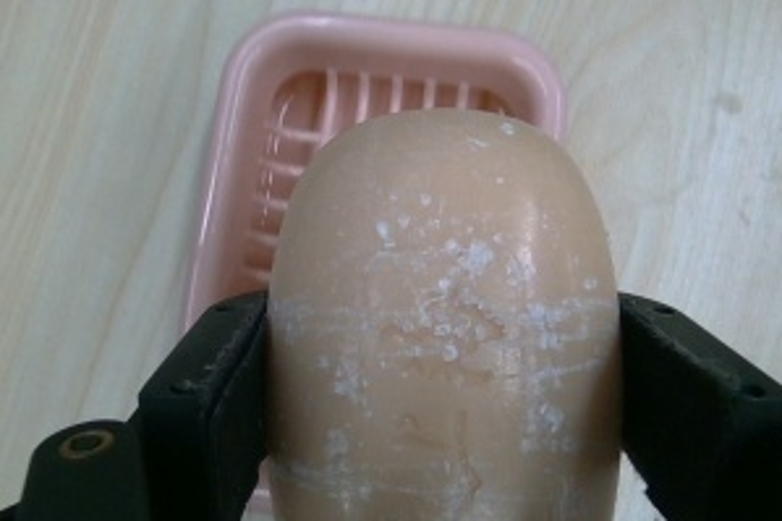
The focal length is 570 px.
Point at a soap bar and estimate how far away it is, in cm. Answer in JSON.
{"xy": [445, 367], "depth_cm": 7.5}
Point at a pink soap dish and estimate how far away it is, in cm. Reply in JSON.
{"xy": [328, 69], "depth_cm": 14.8}
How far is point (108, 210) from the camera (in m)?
0.174
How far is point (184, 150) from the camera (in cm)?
17.3
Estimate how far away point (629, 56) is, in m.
0.165
